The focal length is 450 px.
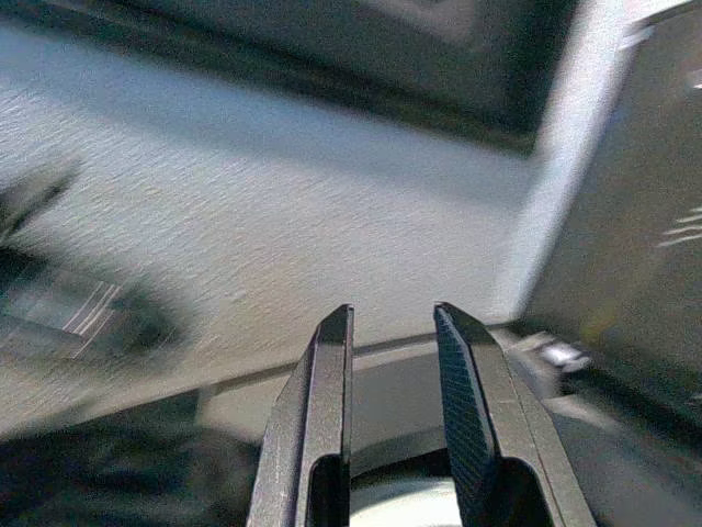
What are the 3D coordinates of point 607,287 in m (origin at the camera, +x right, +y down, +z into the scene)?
(0.194, 0.022, 0.337)

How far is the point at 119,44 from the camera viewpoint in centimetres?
29.8

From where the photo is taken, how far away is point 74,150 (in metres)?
0.308

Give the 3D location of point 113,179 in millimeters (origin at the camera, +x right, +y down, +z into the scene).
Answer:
(-176, -58, 327)

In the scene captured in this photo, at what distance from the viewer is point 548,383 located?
33.2cm

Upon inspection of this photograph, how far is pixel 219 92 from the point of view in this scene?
13.68 inches

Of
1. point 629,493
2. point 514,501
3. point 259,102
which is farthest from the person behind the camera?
point 259,102

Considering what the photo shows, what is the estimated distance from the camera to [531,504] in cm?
6.5

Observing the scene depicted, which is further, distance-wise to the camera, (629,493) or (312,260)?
(312,260)

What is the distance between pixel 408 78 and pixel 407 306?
254 millimetres

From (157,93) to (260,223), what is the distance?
0.132 m

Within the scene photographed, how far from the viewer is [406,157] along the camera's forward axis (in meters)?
0.463

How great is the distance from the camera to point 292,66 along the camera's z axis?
0.358 meters

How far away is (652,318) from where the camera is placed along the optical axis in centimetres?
31.1

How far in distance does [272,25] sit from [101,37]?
0.123 meters

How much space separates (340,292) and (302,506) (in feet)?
1.354

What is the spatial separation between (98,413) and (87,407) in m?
0.011

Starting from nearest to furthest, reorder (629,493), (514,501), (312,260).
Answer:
(514,501)
(629,493)
(312,260)

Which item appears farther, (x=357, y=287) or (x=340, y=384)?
(x=357, y=287)

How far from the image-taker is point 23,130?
11.39 inches

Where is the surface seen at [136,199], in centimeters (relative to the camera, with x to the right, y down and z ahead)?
(-16.5, -4.5, 34.0)

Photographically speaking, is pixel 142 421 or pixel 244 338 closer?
pixel 142 421

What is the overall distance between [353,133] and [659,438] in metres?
0.334
